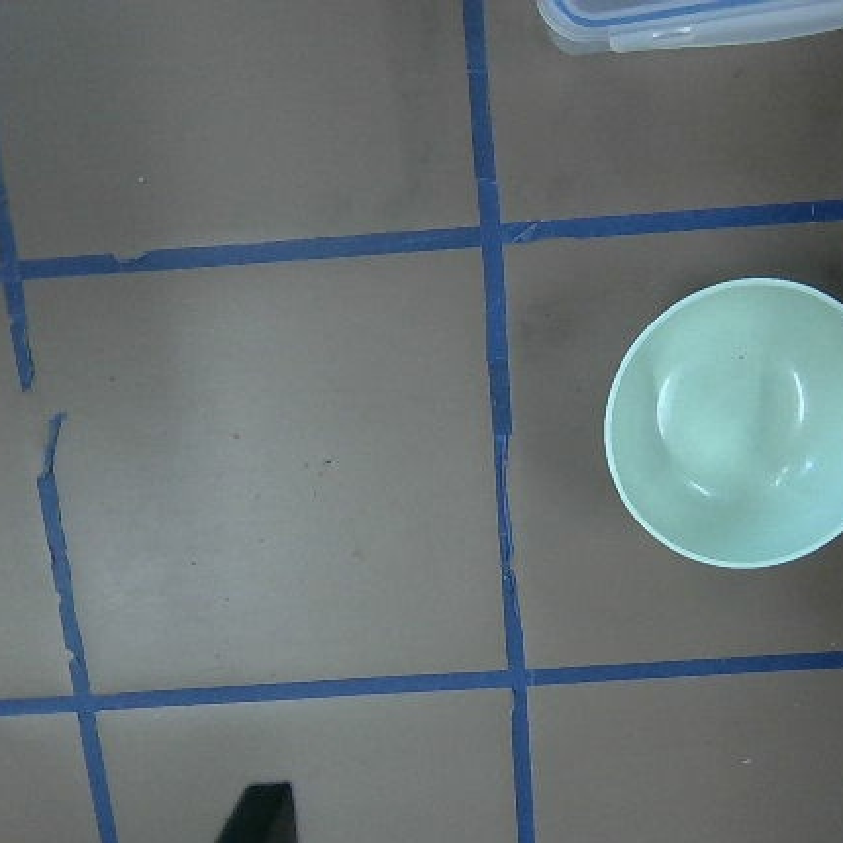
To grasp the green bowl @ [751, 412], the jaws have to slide right.
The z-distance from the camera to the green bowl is 47cm.
